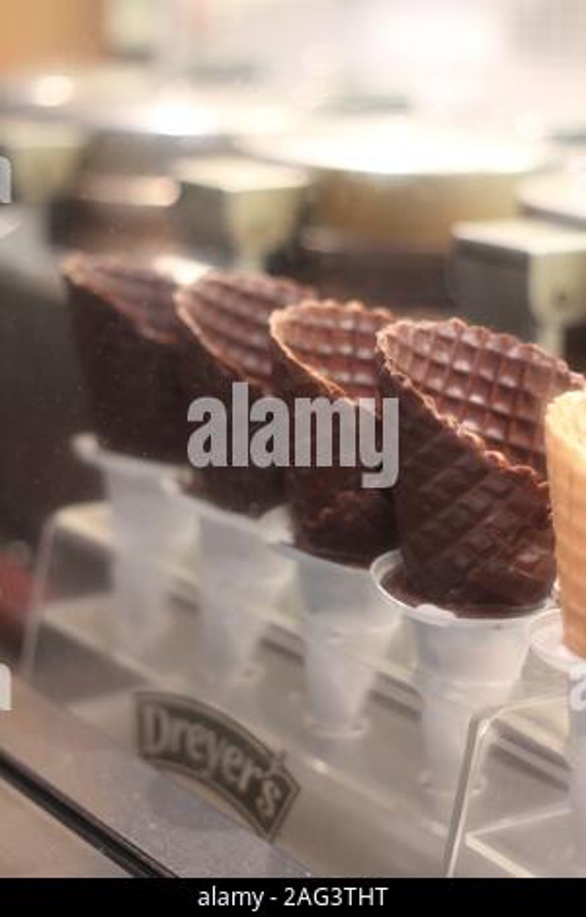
1. how far away is the white paper cone wrapper located at [458, 677] from the camera in this shot
(Unit: inches)
approximately 44.7 inches
2. How far are the white paper cone wrapper located at [458, 677] and the chocolate dipped waffle cone located at [333, 377] from each other? (Unit: inches)
approximately 6.2 inches
3. For this image, determine the depth of the clear acrylic holder located at [260, 679]. (Unit: inches)
approximately 50.8 inches
4. Looking at this photo, what's the depth of the chocolate dipped waffle cone located at [333, 377]? (Unit: inches)
approximately 47.2 inches
5. How far from the spot at [34, 303] is the clear acrylic holder located at [260, 679]? (Unit: inches)
approximately 10.6 inches
6. Which is farther away in this picture, the spot at [34, 303] or the spot at [424, 590]?
the spot at [34, 303]
